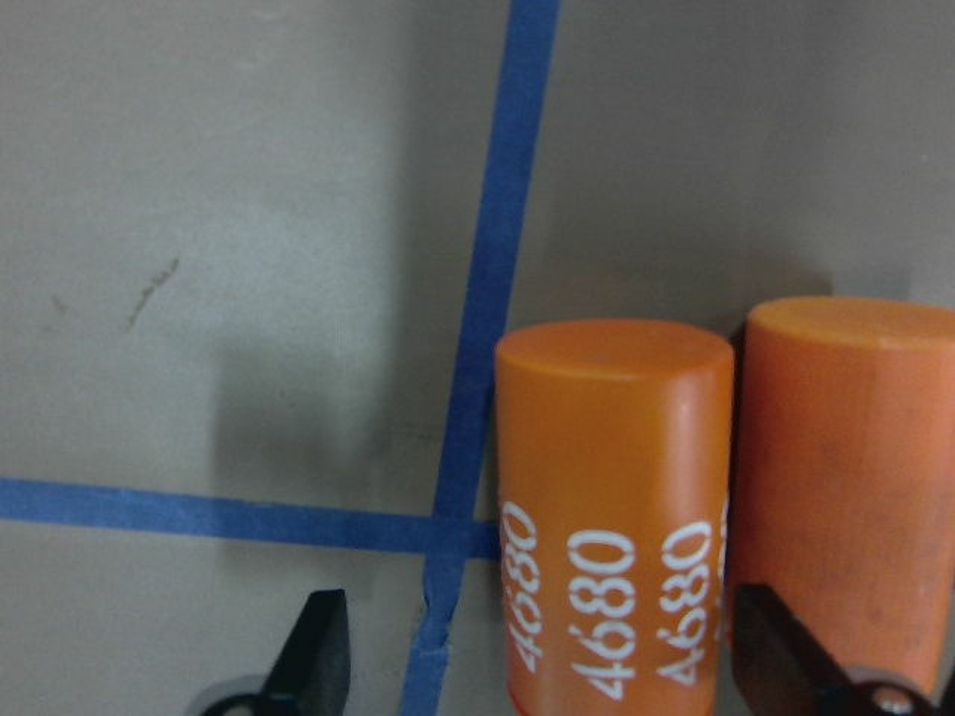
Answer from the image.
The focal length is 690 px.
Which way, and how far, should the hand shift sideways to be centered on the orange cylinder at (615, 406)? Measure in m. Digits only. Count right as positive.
0.011
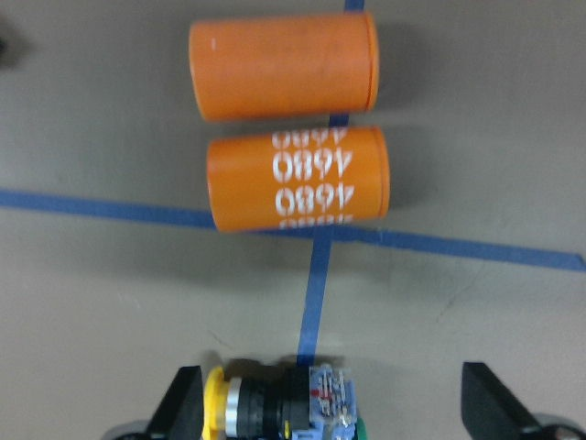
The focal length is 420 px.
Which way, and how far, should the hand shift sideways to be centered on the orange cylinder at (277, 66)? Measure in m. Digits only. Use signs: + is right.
-0.020
